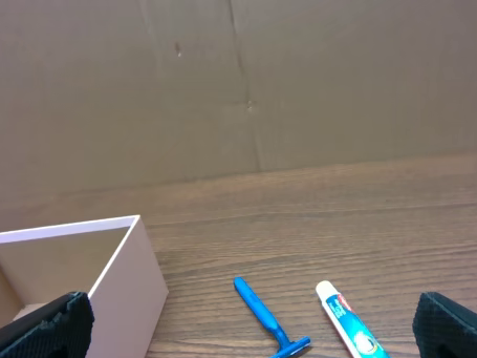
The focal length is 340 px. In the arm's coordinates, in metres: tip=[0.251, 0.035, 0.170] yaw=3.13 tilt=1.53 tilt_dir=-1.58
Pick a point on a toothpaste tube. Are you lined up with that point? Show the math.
Toothpaste tube: pixel (356, 336)
Spot straight below the gripper: below the image
Error right in the image ≈ 0.059 m
Error up in the image ≈ 0.120 m
Image right, in the arm's axes = (cos(yaw), sin(yaw)) = (cos(3.13), sin(3.13)) = (-1.000, 0.012)
Image up, in the arm's axes = (-sin(yaw), cos(yaw)) = (-0.012, -1.000)
Move = error right × image right + error up × image up = 0.059 × (-1.000, 0.012) + 0.120 × (-0.012, -1.000) = (-0.060, -0.119) m
Goal = tip + move = (0.251, 0.035) + (-0.060, -0.119) = (0.191, -0.084) m
Length of the move = √((-0.060)² + (-0.119)²) = 0.133 m
Lined up (within 0.02 m)? 0.133 ≥ 0.02, so no
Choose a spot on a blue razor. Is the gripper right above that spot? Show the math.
Blue razor: pixel (267, 317)
Spot straight below the gripper: below the image
Error right in the image ≈ -0.013 m
Error up in the image ≈ 0.153 m
Image right, in the arm's axes = (cos(yaw), sin(yaw)) = (cos(3.13), sin(3.13)) = (-1.000, 0.012)
Image up, in the arm's axes = (-sin(yaw), cos(yaw)) = (-0.012, -1.000)
Move = error right × image right + error up × image up = -0.013 × (-1.000, 0.012) + 0.153 × (-0.012, -1.000) = (0.011, -0.153) m
Goal = tip + move = (0.251, 0.035) + (0.011, -0.153) = (0.262, -0.118) m
Length of the move = √(0.011² + (-0.153)²) = 0.153 m
Lined up (within 0.02 m)? 0.153 ≥ 0.02, so no
